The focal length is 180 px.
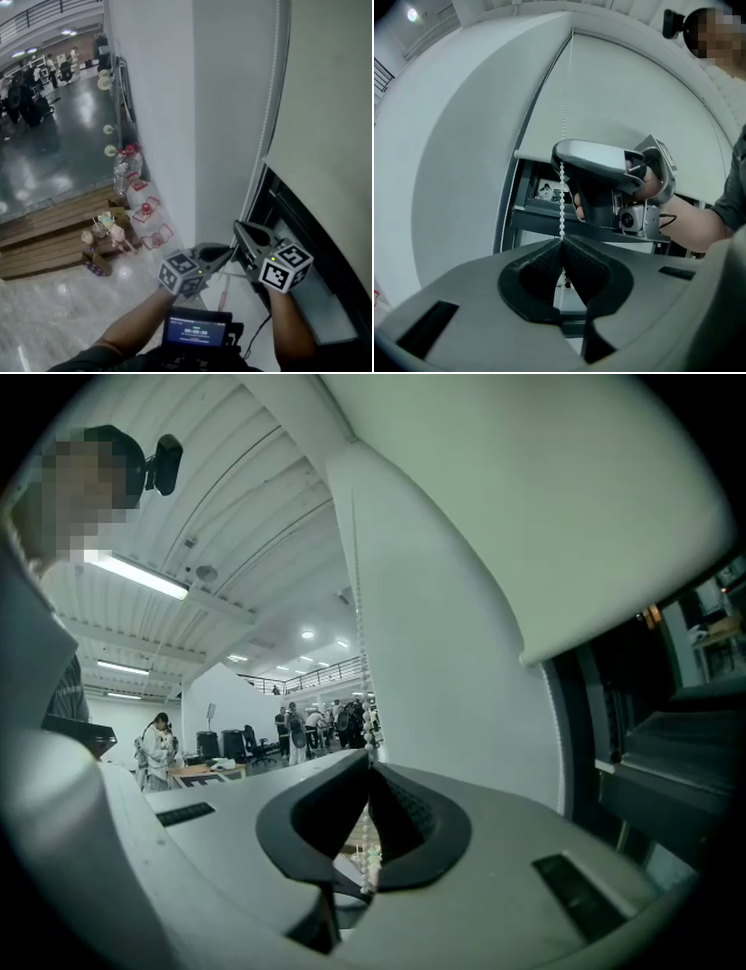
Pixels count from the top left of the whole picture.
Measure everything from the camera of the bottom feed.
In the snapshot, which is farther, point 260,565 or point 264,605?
point 264,605

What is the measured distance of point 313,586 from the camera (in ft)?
6.003

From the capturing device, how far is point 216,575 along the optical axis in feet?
3.415

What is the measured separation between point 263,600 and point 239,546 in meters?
0.810

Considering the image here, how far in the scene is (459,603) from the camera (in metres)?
0.237

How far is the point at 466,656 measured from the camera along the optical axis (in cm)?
22.4

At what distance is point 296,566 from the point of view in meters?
1.602

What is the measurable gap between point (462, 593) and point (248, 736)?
486.4cm

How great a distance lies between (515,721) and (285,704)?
464.9 cm

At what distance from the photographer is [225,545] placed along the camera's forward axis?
3.568 ft

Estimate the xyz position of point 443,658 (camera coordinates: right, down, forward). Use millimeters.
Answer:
(105, -16, 238)

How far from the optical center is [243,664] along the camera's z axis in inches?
147.16

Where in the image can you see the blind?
(526, 492)

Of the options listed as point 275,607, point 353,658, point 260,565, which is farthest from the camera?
point 353,658

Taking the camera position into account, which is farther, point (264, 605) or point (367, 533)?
point (264, 605)

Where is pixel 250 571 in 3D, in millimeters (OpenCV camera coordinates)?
(-1226, -1020, 1462)

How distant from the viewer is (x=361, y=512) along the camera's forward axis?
345 mm

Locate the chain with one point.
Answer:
(368, 723)

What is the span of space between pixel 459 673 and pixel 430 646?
2.17 inches
